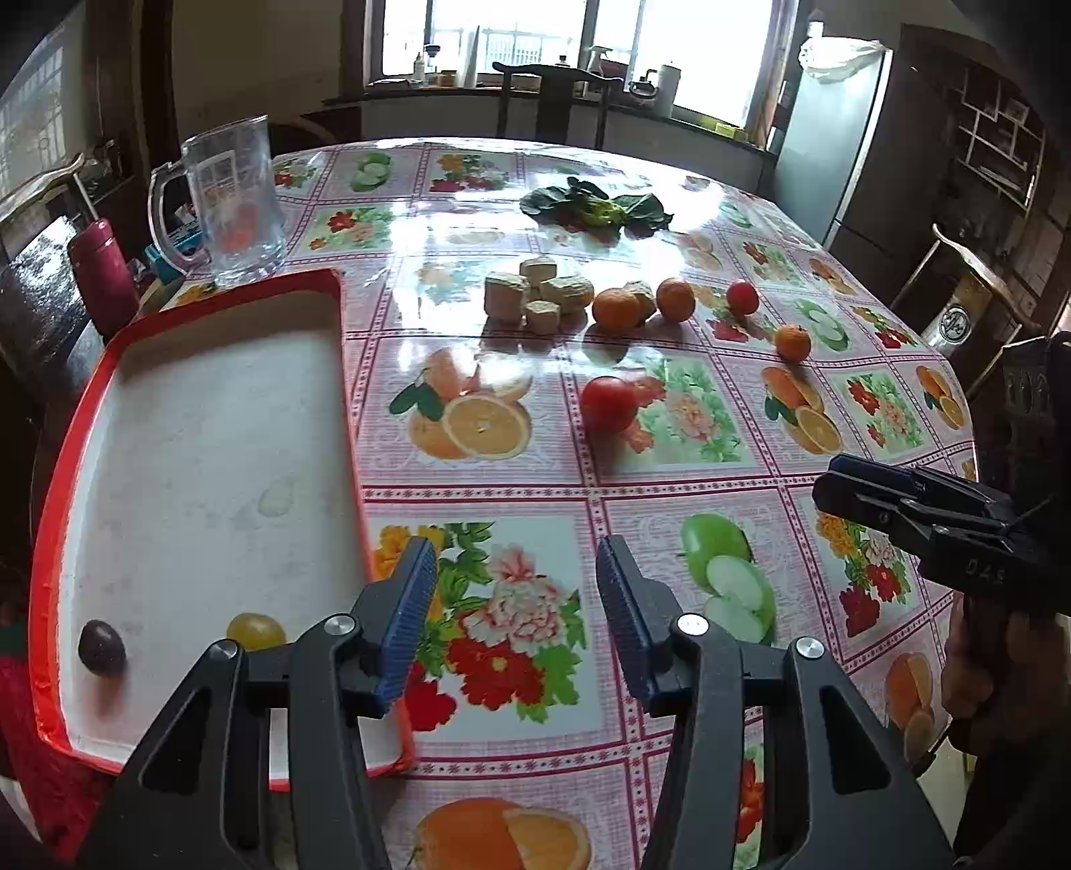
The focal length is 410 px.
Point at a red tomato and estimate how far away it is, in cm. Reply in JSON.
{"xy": [608, 400], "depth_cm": 20.9}
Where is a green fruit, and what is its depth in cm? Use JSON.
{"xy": [708, 536], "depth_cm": 18.9}
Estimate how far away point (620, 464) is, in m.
0.21
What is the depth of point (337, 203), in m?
0.39
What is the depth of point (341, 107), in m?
1.10
